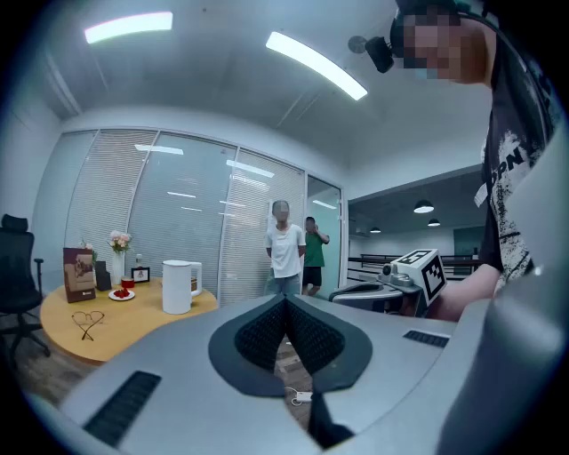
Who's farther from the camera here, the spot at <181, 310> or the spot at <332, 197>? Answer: The spot at <332, 197>.
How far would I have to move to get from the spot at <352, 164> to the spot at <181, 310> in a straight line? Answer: 3.35 meters.
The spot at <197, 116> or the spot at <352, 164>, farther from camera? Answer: The spot at <352, 164>.
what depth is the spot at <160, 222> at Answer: 1.14 meters.
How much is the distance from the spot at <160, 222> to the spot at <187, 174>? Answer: 0.62 meters.
